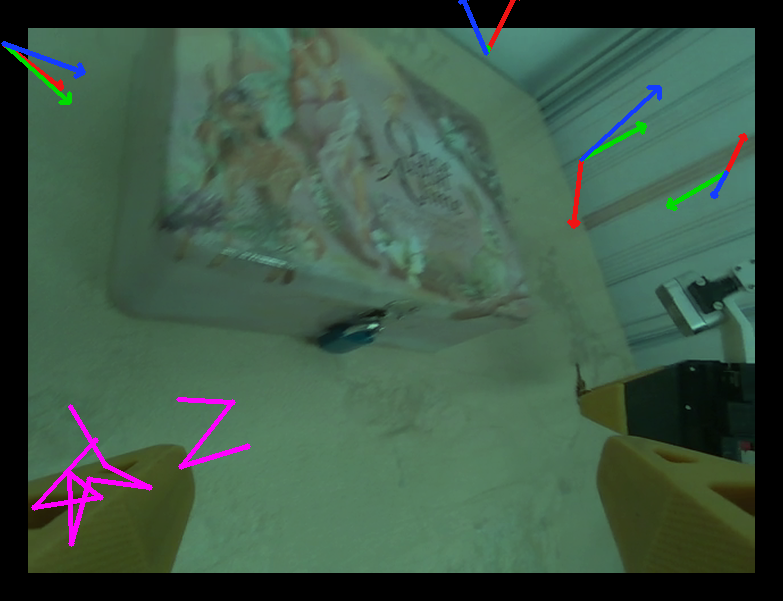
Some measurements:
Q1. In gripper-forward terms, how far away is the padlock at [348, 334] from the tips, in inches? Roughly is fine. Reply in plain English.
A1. Around 6 inches forward.

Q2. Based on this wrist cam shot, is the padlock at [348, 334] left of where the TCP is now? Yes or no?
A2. yes

